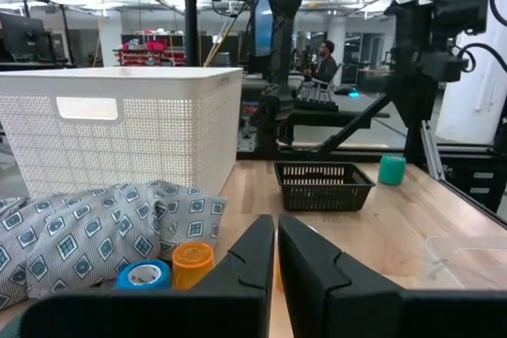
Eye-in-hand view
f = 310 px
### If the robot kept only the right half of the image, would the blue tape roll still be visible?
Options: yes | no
no

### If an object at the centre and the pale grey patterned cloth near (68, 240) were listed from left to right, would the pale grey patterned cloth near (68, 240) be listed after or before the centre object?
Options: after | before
before

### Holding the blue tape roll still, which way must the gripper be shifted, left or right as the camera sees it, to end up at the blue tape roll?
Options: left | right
left

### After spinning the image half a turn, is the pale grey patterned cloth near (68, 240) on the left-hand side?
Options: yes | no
no

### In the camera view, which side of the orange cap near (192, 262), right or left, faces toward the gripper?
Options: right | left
right

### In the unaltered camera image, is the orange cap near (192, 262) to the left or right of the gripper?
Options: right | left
left

